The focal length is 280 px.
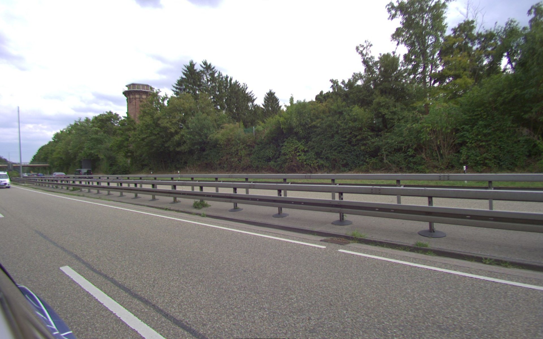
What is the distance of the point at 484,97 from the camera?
18306 mm

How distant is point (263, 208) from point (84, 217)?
597 centimetres

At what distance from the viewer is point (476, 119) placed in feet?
61.7

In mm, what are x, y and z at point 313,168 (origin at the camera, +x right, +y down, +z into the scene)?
(4479, -11, 27431)

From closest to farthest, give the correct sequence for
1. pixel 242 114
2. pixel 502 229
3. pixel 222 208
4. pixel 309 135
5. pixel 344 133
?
1. pixel 502 229
2. pixel 222 208
3. pixel 344 133
4. pixel 309 135
5. pixel 242 114

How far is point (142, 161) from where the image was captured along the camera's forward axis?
5510cm

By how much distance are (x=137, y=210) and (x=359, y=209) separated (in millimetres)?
8652

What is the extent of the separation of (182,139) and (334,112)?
88.0ft

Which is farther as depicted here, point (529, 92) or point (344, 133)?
point (344, 133)

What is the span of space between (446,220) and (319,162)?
69.6 ft

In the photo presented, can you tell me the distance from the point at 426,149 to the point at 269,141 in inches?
624

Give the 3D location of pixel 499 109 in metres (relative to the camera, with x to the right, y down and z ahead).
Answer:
(15.12, -3.73, 18.36)

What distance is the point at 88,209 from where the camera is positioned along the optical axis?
11562mm

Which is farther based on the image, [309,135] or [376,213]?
[309,135]

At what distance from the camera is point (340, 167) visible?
83.0 feet

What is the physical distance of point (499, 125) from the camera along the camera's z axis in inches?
704

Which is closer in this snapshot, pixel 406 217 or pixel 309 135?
pixel 406 217

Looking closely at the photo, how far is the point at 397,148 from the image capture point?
73.8ft

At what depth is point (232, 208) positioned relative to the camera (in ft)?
33.2

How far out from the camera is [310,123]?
28.5 meters

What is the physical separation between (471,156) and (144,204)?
2053cm

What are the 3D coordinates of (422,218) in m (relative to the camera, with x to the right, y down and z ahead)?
(3.07, 0.97, 5.58)

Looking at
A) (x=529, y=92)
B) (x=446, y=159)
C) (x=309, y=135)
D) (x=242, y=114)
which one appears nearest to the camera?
(x=529, y=92)
